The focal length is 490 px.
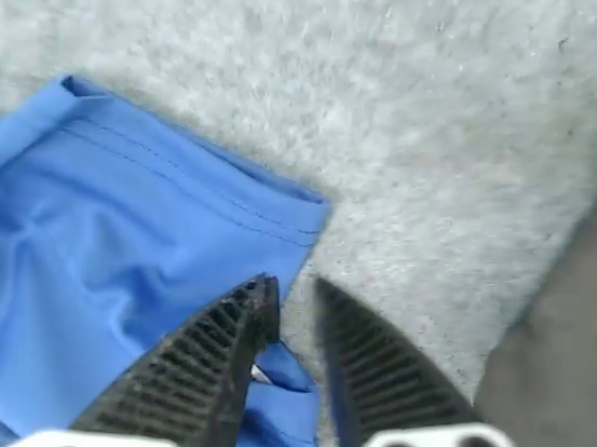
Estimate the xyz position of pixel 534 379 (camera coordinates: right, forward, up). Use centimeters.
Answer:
(8.3, 17.0, -5.5)

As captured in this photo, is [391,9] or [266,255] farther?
[266,255]

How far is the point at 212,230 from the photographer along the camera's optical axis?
17.1 cm

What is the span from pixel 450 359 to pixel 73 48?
183 millimetres

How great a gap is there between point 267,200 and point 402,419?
0.097m

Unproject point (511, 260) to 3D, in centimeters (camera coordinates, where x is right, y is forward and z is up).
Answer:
(8.1, 18.5, -1.4)

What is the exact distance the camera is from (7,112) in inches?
6.74

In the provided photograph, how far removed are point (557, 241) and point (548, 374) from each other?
48 mm

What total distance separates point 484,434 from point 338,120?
11.3 centimetres

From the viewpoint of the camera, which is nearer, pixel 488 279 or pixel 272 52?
pixel 272 52

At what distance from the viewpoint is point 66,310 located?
17.0cm

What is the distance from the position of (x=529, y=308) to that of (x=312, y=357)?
8.9 centimetres

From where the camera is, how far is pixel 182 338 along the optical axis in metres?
0.104

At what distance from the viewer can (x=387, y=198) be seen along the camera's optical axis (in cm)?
17.7

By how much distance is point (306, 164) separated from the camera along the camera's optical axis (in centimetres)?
17.3

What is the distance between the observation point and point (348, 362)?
10.0 cm

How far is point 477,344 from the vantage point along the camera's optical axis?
202mm

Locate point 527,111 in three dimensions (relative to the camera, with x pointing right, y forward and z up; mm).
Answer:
(76, 161, 37)

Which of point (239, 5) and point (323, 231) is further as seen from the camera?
point (323, 231)

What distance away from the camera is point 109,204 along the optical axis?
0.554 ft

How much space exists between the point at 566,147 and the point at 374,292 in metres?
0.086
